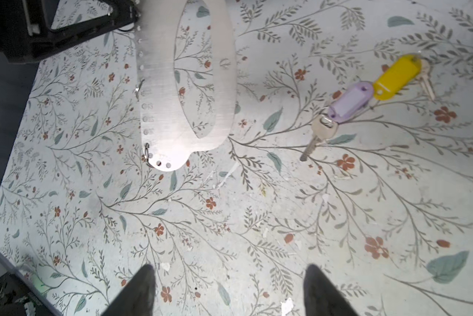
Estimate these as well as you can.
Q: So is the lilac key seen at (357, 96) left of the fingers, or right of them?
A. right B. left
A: A
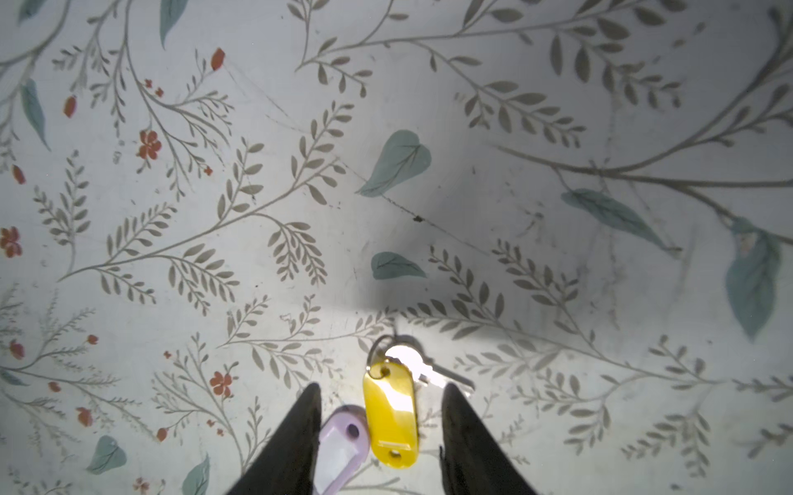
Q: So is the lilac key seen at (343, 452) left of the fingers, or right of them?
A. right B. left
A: B
